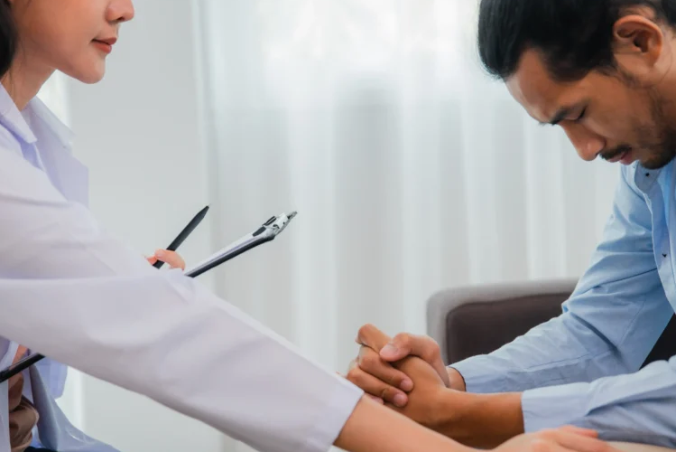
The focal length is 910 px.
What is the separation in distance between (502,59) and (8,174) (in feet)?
2.00

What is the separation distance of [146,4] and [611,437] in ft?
5.55

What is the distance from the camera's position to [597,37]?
109cm

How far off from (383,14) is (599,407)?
1.48m

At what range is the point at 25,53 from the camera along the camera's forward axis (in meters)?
1.17

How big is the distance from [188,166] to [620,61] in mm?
1402

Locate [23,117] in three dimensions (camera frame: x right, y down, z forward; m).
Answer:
(-0.39, -0.13, 1.15)

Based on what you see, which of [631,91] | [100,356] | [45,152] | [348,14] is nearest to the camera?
[100,356]

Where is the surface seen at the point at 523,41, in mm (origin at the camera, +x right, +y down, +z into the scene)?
(228, -226, 1115)

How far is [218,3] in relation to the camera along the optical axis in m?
2.29

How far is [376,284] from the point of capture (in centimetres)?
236

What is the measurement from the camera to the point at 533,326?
162cm

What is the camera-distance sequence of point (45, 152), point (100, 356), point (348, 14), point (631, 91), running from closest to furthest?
point (100, 356), point (631, 91), point (45, 152), point (348, 14)

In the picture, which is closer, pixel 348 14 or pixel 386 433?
pixel 386 433

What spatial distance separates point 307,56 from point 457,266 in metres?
0.65

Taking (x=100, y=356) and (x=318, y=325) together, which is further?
(x=318, y=325)

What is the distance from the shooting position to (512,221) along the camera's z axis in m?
2.32

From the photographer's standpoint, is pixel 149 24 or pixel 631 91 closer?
pixel 631 91

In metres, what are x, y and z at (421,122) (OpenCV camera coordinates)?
(0.21, -0.26, 2.29)

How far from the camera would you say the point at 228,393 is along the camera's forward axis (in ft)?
2.94

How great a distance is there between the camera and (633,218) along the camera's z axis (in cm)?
141

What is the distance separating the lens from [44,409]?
48.4 inches

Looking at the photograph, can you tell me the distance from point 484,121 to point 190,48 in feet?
2.48
